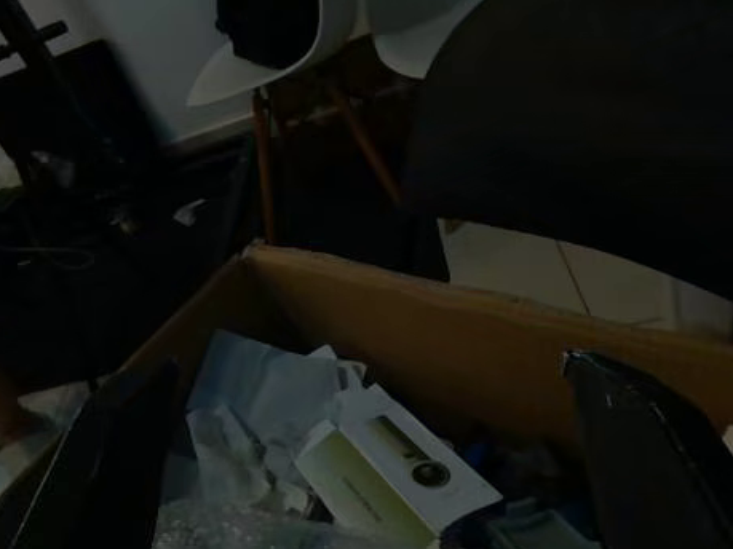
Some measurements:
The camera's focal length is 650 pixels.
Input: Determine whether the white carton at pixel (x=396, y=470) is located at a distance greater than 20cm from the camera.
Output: yes
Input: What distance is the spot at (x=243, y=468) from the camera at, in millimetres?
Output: about 481mm
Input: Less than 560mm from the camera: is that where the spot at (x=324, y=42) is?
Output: no
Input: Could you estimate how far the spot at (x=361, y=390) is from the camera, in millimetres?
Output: about 513mm
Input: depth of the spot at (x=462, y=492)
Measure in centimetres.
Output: about 41.7cm
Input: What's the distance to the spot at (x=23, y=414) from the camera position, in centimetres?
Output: about 129.1cm
